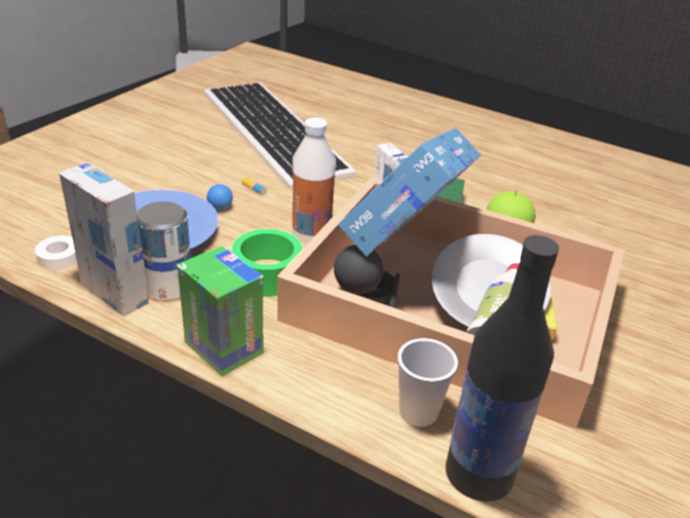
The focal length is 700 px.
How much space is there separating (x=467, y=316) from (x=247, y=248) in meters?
0.33

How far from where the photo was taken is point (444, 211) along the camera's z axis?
1080 millimetres

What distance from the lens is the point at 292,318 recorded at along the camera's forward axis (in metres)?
0.93

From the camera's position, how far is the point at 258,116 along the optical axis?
4.632 feet

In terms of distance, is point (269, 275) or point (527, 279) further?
point (269, 275)

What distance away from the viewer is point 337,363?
88.4cm

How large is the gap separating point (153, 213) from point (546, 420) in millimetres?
554

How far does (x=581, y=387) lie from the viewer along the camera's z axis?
0.78m

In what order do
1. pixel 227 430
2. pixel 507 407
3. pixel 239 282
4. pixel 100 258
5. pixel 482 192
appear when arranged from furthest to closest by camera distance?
1. pixel 227 430
2. pixel 482 192
3. pixel 100 258
4. pixel 239 282
5. pixel 507 407

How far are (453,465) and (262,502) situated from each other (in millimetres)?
1041

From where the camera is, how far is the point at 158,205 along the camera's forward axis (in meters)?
0.93

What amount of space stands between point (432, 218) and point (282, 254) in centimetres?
24.3

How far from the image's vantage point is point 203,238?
1.05 meters

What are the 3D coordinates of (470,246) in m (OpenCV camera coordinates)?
(0.178, -0.018, 0.987)

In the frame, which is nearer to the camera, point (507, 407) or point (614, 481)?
point (507, 407)

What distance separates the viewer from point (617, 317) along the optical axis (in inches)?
39.01

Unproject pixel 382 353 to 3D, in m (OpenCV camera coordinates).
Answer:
(0.048, 0.119, 0.889)
